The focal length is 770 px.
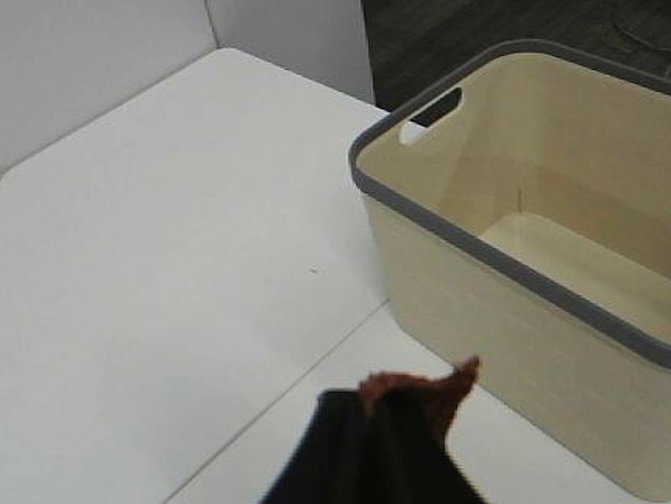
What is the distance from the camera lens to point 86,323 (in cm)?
85.6

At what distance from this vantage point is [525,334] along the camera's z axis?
585mm

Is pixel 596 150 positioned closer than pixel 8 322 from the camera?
Yes

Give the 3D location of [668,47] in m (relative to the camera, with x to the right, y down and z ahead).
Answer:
(1.040, -0.638, 2.378)

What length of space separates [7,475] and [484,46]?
2.200m

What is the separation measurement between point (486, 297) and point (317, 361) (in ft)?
0.744

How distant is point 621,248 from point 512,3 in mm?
2161

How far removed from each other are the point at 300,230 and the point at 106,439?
1.033 ft

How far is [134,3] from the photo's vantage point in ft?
3.791

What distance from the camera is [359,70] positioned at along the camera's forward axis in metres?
1.681

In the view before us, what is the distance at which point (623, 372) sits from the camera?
0.512 meters

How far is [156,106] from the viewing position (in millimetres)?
1163

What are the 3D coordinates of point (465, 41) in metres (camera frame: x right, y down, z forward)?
(0.444, -0.718, 2.606)

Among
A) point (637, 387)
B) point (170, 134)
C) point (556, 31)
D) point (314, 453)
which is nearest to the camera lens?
point (314, 453)

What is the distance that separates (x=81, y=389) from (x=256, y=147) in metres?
0.406

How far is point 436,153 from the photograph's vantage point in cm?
74.7

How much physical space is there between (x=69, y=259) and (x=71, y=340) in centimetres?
13.5

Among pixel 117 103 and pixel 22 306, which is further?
pixel 117 103

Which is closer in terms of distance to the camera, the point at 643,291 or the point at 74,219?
the point at 643,291

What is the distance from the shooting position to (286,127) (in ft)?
3.502

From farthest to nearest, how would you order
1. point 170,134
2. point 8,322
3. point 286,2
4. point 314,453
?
1. point 286,2
2. point 170,134
3. point 8,322
4. point 314,453

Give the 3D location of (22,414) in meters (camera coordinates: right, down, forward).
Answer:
(-0.308, 0.160, 0.779)

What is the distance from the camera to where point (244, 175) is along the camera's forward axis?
1.004 metres
